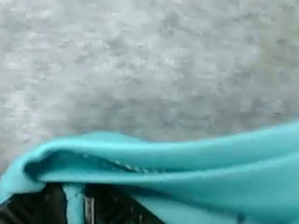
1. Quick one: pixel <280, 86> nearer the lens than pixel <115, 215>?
nope
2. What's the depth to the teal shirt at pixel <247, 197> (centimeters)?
About 12.3 centimeters from the camera.
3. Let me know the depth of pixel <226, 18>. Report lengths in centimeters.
It's roughly 13.0 centimeters from the lens.
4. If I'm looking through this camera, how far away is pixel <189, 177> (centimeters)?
I'd estimate 11.9 centimeters.
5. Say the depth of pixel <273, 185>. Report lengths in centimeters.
Approximately 12.3 centimeters.
